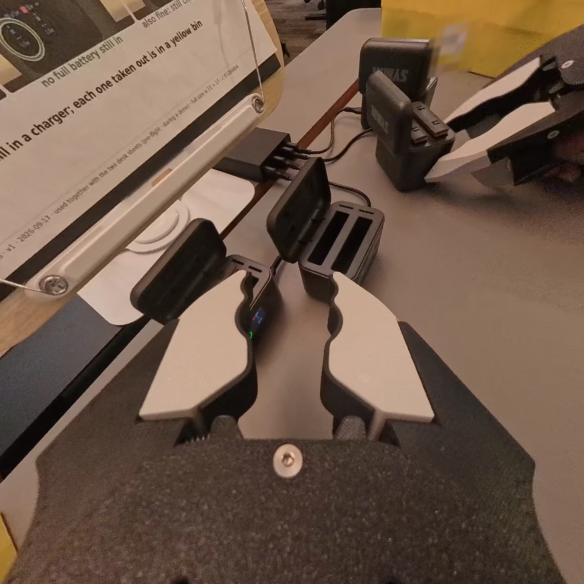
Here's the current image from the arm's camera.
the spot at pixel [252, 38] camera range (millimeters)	182
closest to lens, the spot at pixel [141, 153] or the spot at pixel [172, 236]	spot at pixel [141, 153]
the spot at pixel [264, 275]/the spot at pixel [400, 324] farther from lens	spot at pixel [264, 275]
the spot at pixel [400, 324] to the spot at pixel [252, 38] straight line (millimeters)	231
